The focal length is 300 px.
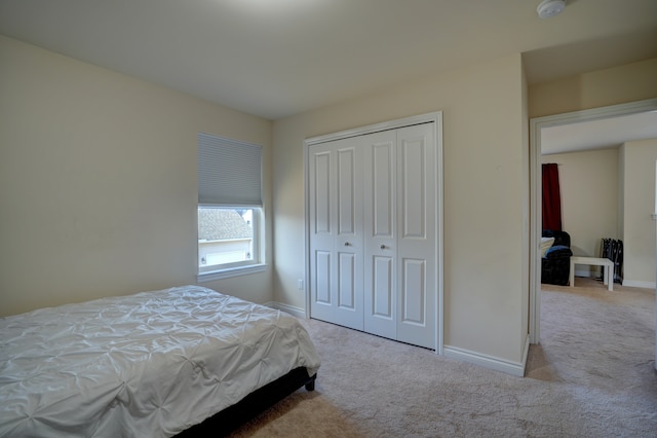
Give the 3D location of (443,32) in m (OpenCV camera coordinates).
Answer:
(0.80, -1.29, 2.10)

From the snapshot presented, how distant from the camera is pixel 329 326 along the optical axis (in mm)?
3498

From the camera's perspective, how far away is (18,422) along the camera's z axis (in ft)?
3.55

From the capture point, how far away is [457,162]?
105 inches

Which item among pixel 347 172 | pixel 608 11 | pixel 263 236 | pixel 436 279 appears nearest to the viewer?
pixel 608 11

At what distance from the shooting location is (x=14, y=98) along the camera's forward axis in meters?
2.19

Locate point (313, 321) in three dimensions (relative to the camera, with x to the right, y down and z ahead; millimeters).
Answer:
(-181, 1241, 3678)

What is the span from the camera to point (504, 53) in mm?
2398

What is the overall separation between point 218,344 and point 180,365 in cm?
22

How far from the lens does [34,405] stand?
1.14 m

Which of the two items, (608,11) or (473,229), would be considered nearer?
(608,11)

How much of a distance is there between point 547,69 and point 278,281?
144 inches

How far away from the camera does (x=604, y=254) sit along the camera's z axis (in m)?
5.98

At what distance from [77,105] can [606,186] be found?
27.5 feet

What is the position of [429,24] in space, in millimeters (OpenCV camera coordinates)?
(670, -1289, 2006)

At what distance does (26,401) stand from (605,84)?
14.1ft

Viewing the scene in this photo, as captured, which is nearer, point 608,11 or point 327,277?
point 608,11

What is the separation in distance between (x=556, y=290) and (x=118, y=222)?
6.33 metres

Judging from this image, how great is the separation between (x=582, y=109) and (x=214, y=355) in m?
3.54

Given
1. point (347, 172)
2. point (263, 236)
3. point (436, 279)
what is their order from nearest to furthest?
point (436, 279) < point (347, 172) < point (263, 236)

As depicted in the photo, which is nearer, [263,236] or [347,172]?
[347,172]

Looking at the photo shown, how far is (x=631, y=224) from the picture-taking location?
17.6 ft

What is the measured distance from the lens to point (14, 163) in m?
2.19
